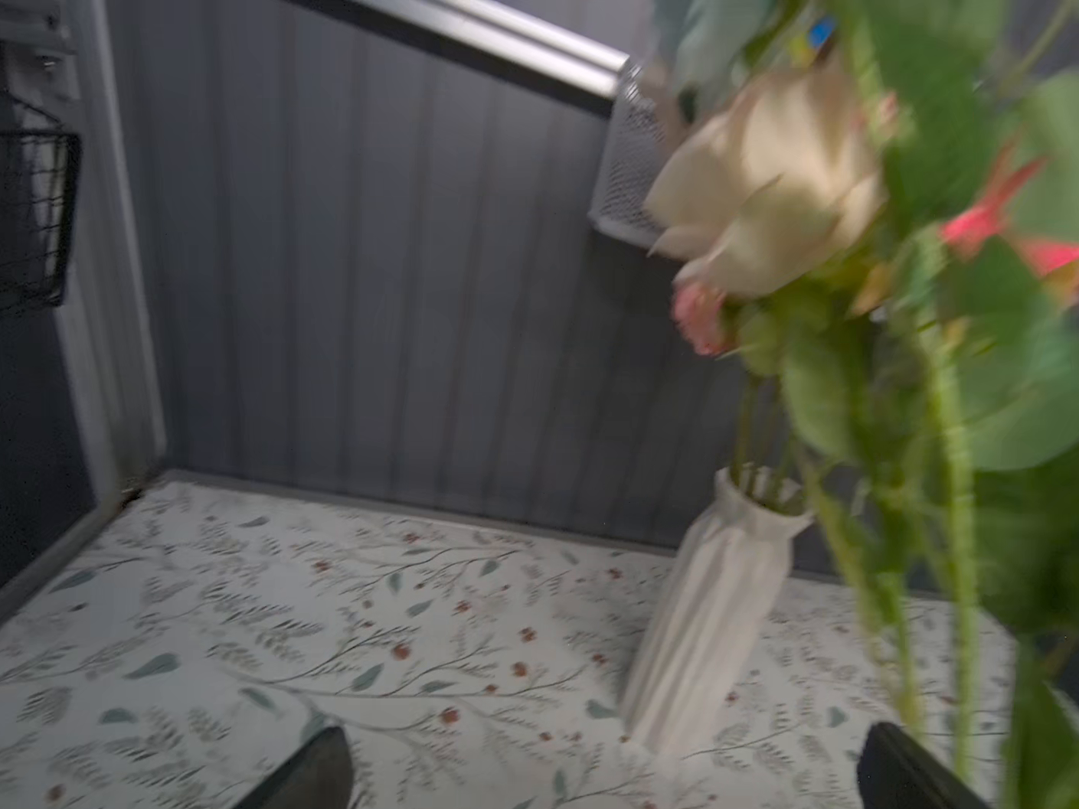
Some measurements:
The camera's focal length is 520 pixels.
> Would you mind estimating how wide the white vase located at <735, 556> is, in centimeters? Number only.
7.6
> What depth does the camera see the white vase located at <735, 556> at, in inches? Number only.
14.2
